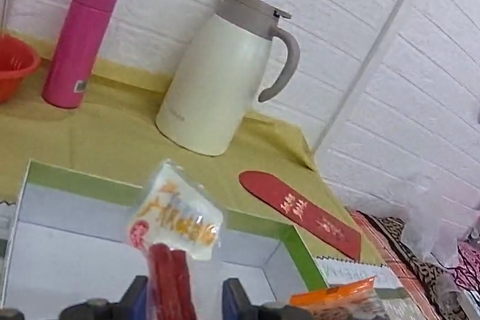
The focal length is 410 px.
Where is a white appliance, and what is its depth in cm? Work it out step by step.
Location: (223, 64)
Opposite edges: (183, 147), (275, 8)
Size in the image = √((275 - 183)² + (147 - 8)²) = 167 px
Real size ≈ 26.1 cm
Distance from the camera = focal length · real size / size in the image = 410 · 26.1 / 167 = 64.1 cm
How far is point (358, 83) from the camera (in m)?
0.807
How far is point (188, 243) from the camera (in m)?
0.176
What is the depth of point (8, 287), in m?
0.292
